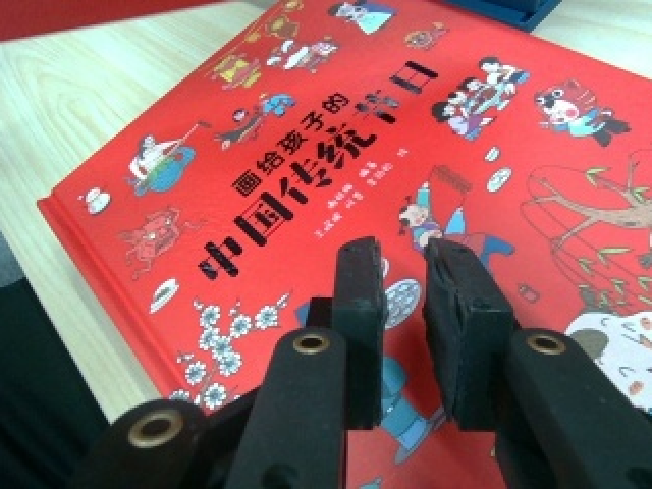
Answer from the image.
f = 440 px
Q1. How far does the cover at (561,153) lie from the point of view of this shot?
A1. Around 13.0 centimeters

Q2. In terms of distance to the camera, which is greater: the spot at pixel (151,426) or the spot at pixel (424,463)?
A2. The spot at pixel (424,463)

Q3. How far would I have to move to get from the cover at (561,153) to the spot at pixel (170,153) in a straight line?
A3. Around 14.4 centimeters

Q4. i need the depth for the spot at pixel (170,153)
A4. Around 18.2 centimeters

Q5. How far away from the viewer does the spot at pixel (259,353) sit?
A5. Around 13.1 centimeters

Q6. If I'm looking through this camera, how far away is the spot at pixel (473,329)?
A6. Around 7.0 centimeters

